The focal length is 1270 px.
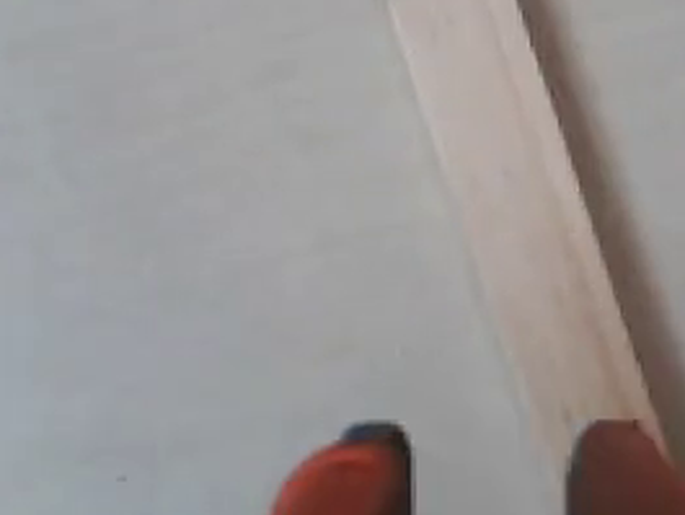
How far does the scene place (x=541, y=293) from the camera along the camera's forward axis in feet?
0.596

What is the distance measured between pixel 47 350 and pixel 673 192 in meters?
0.093

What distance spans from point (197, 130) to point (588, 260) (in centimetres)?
6.0

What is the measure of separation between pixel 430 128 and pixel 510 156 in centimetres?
1.2

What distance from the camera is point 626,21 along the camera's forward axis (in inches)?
7.08

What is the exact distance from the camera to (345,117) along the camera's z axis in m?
0.185

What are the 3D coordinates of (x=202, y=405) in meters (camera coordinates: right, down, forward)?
(-0.020, 0.021, 0.188)

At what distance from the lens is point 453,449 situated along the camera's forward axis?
0.357 ft

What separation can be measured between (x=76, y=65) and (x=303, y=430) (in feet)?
0.205

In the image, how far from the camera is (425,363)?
0.603 feet

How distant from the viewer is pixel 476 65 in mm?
182

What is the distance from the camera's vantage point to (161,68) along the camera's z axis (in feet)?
0.618

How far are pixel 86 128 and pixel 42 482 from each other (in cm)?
5.1

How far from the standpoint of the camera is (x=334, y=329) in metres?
0.186

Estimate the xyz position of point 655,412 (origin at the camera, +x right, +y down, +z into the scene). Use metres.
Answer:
(0.045, 0.022, 0.180)

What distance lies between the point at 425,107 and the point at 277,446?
5.3 centimetres

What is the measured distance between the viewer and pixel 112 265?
0.622 ft

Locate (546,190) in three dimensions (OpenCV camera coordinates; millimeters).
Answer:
(29, -10, 181)
